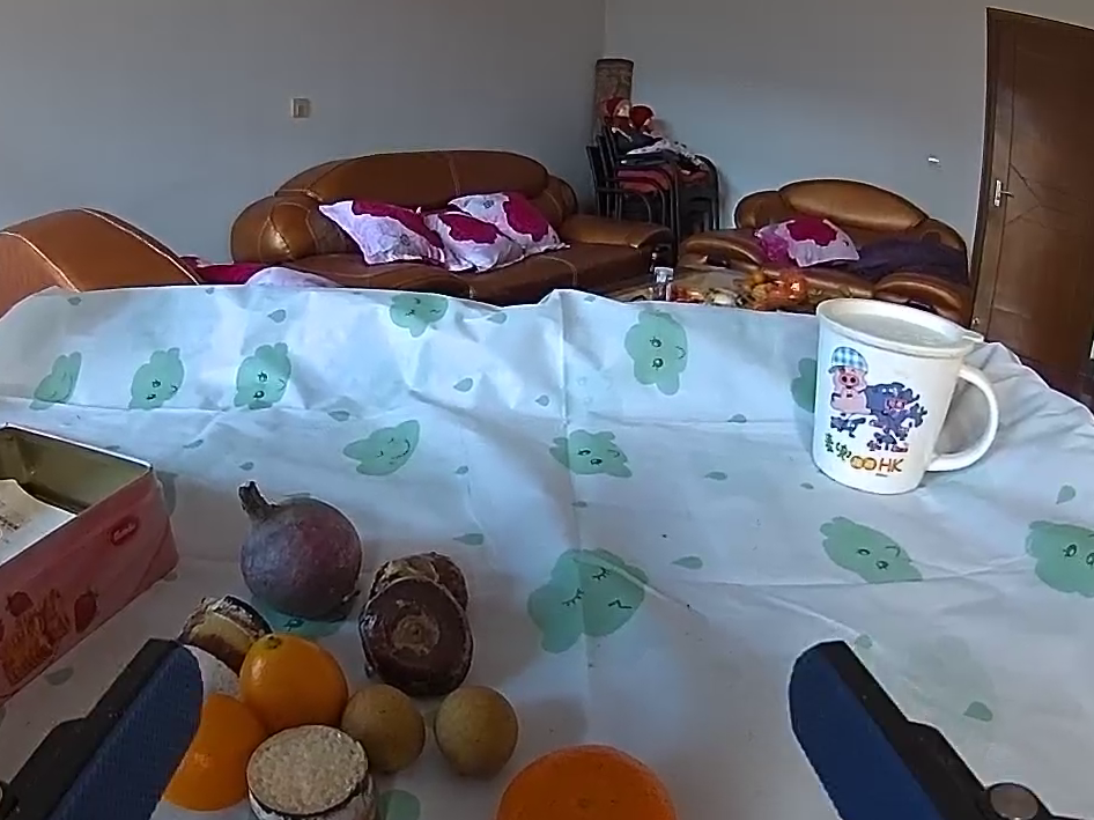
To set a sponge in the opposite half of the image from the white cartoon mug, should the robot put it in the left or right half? left
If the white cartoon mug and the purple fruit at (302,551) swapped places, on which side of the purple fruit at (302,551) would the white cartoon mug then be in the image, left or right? left
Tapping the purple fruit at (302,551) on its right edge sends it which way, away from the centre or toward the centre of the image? away from the centre
